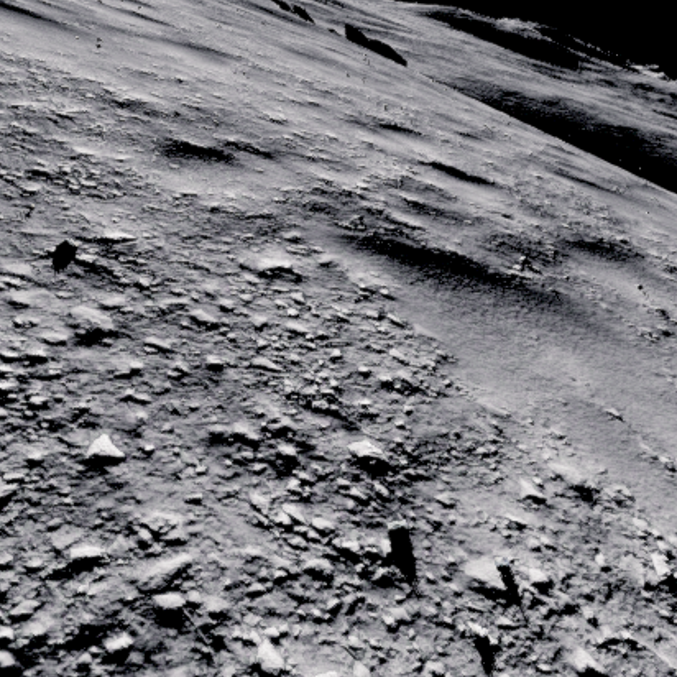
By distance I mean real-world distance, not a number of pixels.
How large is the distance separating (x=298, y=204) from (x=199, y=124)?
102cm

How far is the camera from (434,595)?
1145mm

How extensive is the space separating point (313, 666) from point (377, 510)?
36 cm

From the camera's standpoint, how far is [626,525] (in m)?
1.53

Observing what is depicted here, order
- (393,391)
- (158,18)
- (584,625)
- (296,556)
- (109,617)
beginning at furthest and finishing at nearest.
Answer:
1. (158,18)
2. (393,391)
3. (584,625)
4. (296,556)
5. (109,617)

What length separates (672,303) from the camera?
3171 mm

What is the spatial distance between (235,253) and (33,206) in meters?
0.71

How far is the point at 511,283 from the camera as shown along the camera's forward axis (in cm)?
261

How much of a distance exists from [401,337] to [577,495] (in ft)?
2.21

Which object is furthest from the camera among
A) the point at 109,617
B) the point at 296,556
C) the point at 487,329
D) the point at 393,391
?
the point at 487,329

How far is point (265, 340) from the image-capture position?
1575 millimetres

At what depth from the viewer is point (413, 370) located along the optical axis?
5.68ft

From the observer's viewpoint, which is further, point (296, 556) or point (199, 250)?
point (199, 250)

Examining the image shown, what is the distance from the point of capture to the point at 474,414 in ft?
5.46

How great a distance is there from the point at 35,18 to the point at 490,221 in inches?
152

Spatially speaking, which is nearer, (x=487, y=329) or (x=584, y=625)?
(x=584, y=625)

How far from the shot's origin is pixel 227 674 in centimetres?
90

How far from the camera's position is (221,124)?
122 inches

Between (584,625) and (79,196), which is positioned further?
(79,196)

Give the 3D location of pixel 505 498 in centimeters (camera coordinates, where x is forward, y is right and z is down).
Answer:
(143, 41, 39)

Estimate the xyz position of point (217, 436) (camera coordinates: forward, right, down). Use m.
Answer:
(1.24, -0.28, 0.22)

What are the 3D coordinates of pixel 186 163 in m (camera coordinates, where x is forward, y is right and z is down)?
(2.43, -0.75, -0.86)

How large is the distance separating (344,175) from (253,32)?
5.62 m
